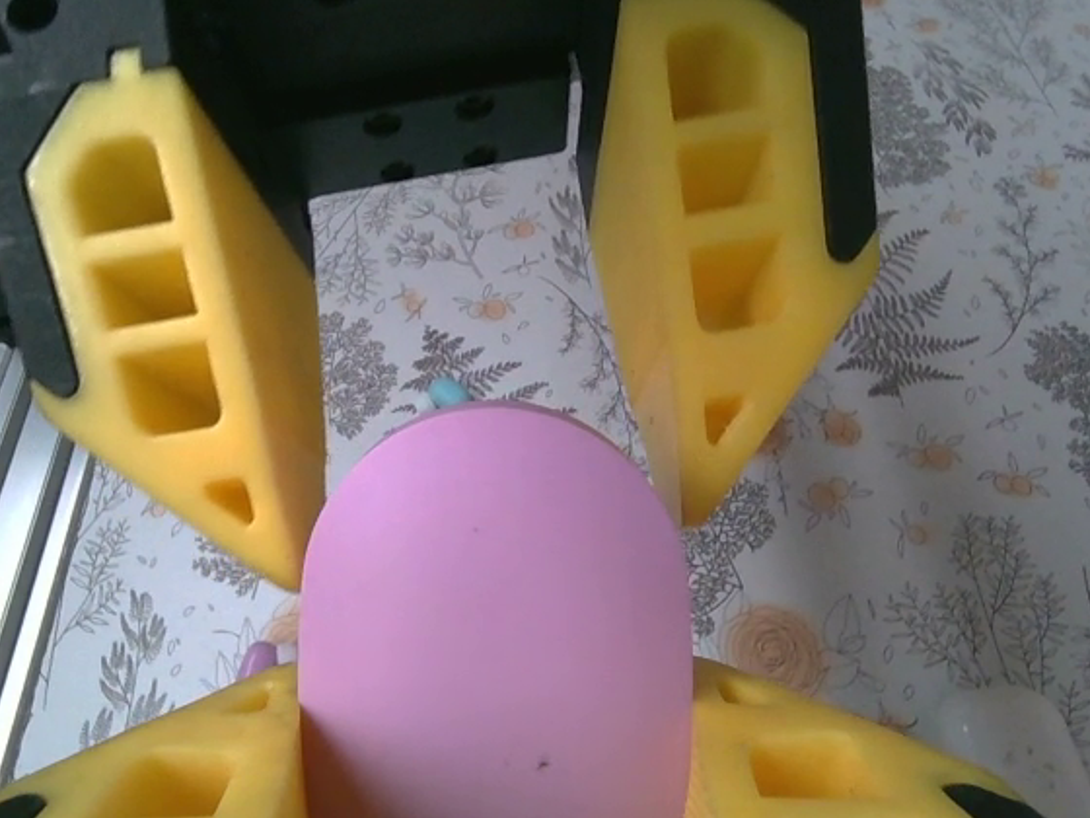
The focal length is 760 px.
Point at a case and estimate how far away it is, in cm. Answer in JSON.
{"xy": [495, 632], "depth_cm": 7.4}
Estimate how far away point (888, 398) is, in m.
0.37
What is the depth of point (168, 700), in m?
0.31
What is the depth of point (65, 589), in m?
0.34
